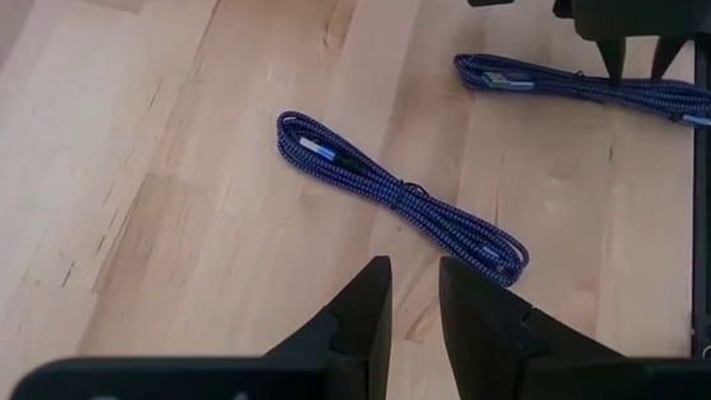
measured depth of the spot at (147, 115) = 26.4 centimetres
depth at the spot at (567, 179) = 25.3 centimetres
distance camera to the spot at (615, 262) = 23.9 centimetres
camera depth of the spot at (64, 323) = 23.0 centimetres
